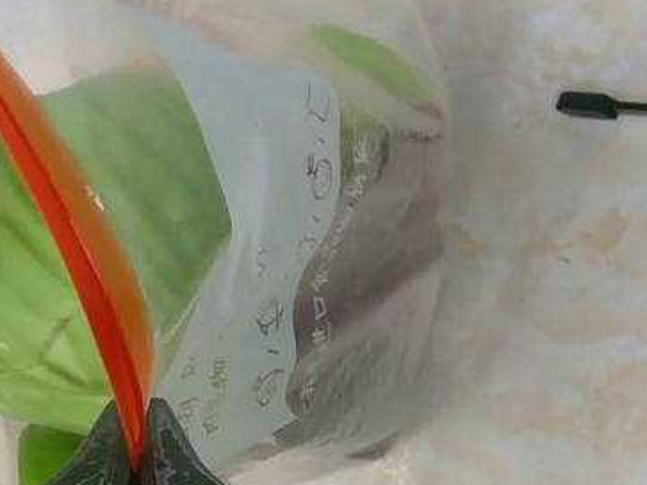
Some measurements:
Need to know how much deeper point <435, 152> is than the zipper seen at <18, 138>. In centimetres, please. Round it.
25 centimeters
Need to know how much deeper point <546, 416> is than point <68, 362>. In centimetres, please. Round it.
19 centimeters
How far away from the viewer does point <539, 327> sit in centimetres? Round it.
36 centimeters
From the camera's point of view, is point <546, 311> more than 20 centimeters away?
yes
Depth estimate for point <524, 378>, please. In centimetres, please. Round it.
36 centimeters
What depth does the camera see point <605, 394> at in centimetres? Round it.
35 centimeters
What is the true 3D distance from point <524, 378> to the zipper seen at <18, 138> in centimetres? Round it.
28 centimeters
